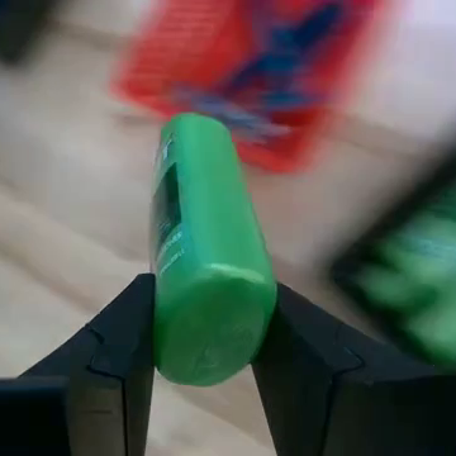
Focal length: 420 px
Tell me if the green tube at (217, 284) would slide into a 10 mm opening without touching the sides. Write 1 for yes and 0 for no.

0

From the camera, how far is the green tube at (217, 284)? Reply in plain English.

It's 77 mm away.

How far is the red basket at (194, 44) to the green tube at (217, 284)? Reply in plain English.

Around 225 mm, point to point.

